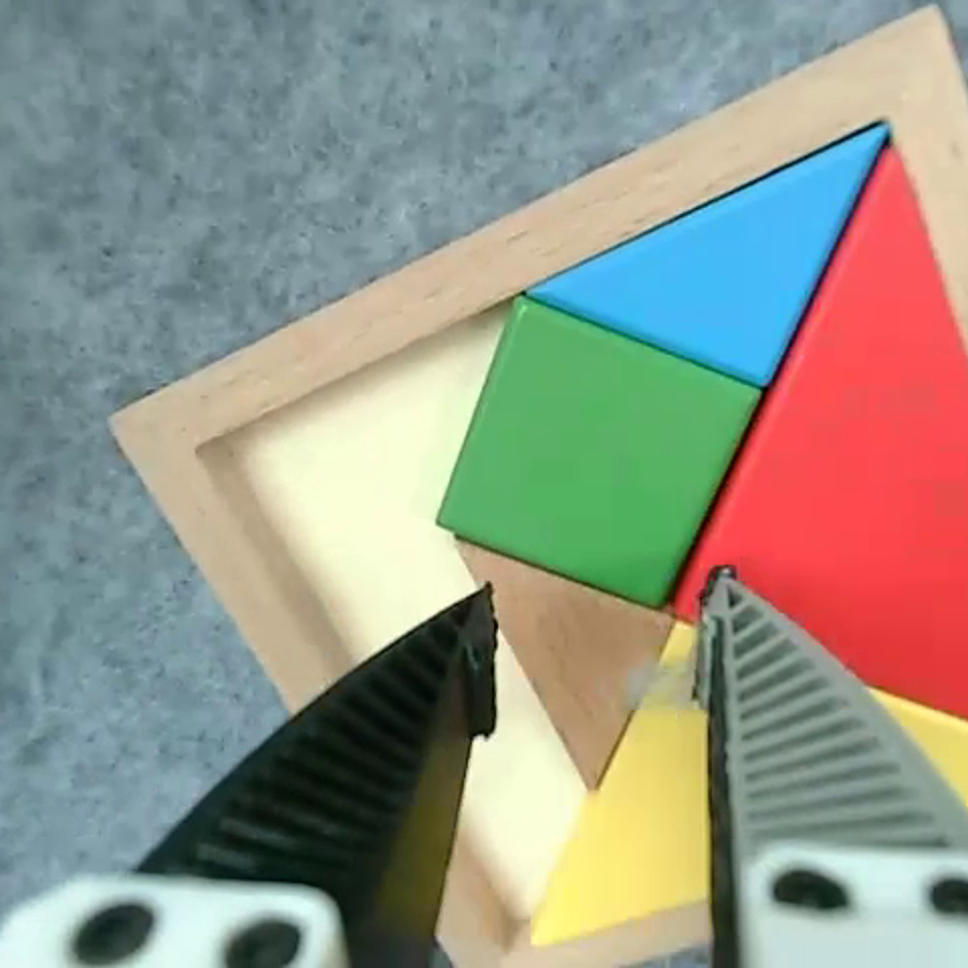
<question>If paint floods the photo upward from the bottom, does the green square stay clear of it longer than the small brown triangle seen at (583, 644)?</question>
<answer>Yes</answer>
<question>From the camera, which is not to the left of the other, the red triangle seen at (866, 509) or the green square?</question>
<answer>The red triangle</answer>
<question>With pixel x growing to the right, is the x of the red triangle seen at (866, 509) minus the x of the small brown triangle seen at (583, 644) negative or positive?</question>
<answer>Positive</answer>
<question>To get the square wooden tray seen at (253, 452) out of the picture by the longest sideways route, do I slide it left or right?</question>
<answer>Right</answer>
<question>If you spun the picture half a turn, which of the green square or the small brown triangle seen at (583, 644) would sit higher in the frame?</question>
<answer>The small brown triangle</answer>
